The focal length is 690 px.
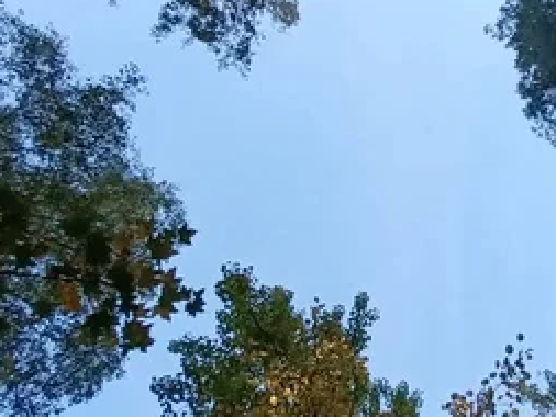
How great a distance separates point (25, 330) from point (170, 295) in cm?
491

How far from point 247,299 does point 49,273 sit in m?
6.04

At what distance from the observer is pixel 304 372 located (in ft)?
26.7

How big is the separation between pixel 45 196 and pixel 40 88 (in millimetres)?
1460

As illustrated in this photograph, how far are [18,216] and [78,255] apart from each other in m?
0.80

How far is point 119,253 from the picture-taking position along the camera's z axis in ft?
12.9

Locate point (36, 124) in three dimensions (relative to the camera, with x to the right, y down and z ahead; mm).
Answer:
(-2541, -920, 8094)

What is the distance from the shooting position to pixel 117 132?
8.74 metres

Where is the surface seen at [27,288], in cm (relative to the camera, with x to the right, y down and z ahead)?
(-244, 81, 752)

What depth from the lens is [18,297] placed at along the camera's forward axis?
285 inches

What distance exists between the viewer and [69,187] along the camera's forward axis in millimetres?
7930

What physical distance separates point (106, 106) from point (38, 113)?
2.63 feet

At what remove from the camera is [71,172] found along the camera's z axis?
810 cm

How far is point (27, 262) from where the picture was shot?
378 centimetres

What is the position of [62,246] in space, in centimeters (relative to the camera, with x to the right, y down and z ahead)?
(-155, 29, 553)

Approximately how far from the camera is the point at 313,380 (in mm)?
7867

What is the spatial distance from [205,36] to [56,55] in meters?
2.13

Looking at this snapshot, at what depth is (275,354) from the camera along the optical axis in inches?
358
